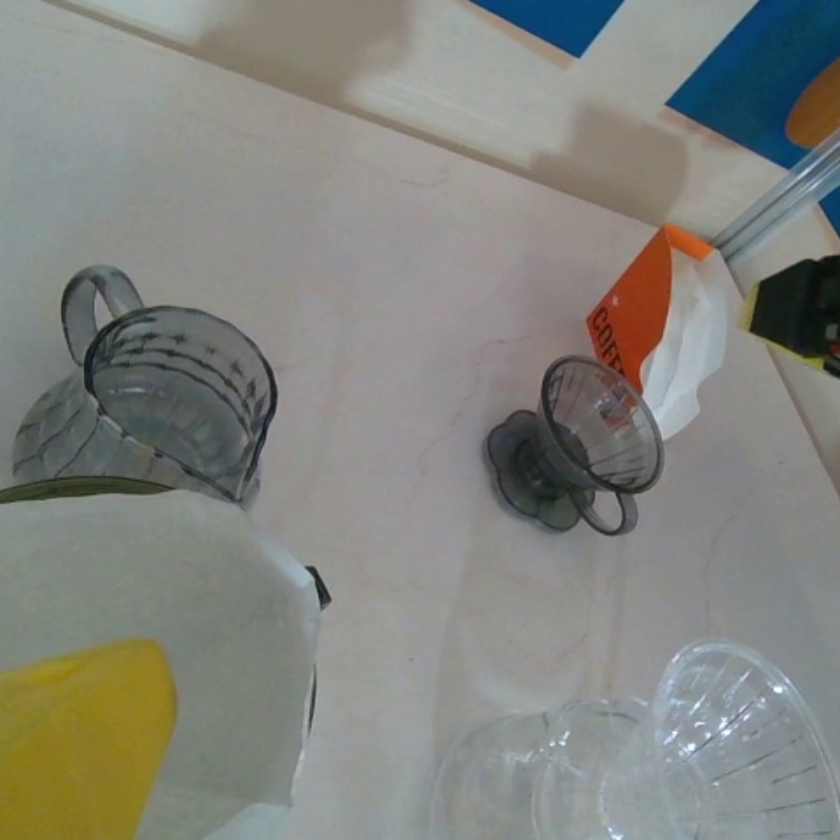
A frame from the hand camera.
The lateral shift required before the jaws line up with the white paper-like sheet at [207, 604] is 0.086 meters to the left.
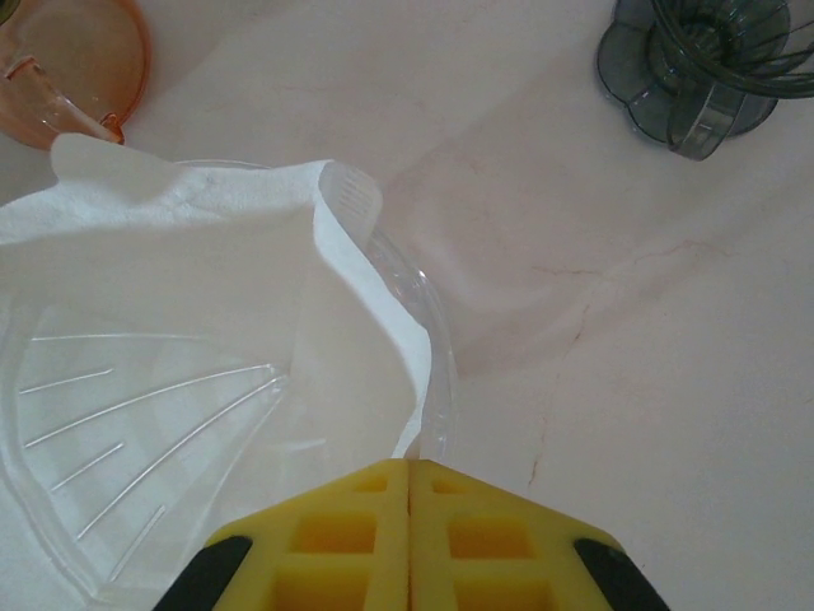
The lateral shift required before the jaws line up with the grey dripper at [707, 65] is 0.109 meters to the right.
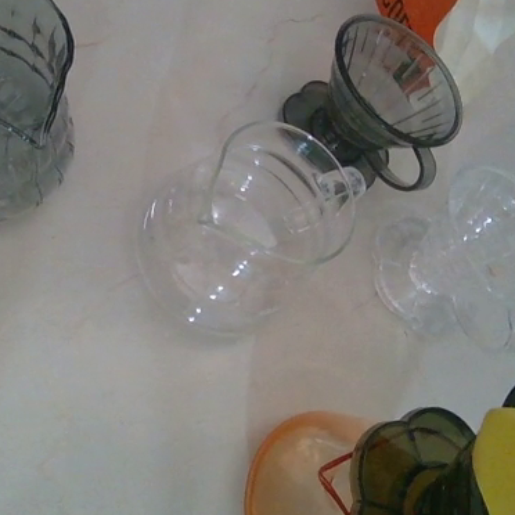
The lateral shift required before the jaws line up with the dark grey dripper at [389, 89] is 0.142 meters to the right.
